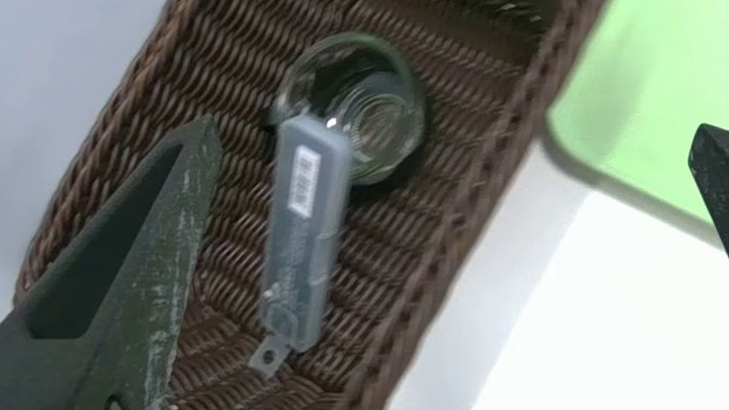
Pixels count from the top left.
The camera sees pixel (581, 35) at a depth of 23.7 cm.
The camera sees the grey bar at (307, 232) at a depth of 30.9 cm.
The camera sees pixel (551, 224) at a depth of 32.7 cm.
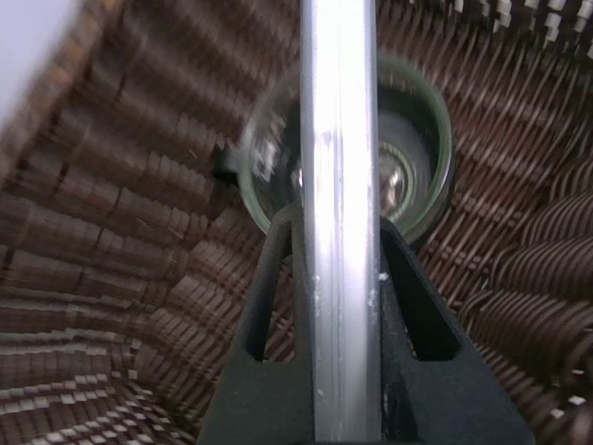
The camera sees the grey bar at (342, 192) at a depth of 9.6 cm.
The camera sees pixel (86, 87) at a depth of 16.4 cm.
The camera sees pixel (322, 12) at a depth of 10.1 cm.
